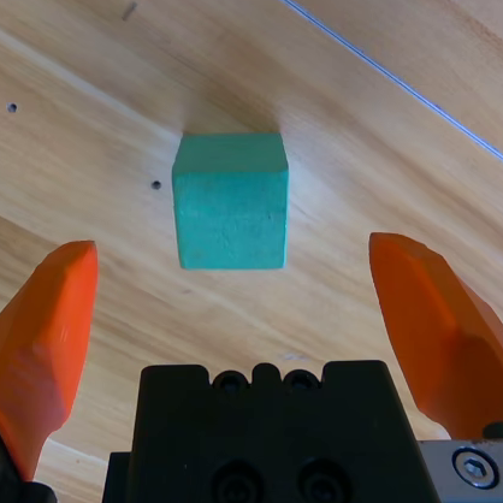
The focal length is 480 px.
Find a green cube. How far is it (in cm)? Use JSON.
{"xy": [230, 201], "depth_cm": 16.4}
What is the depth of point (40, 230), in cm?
22.3
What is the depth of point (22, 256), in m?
0.231
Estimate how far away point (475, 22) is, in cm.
16.9
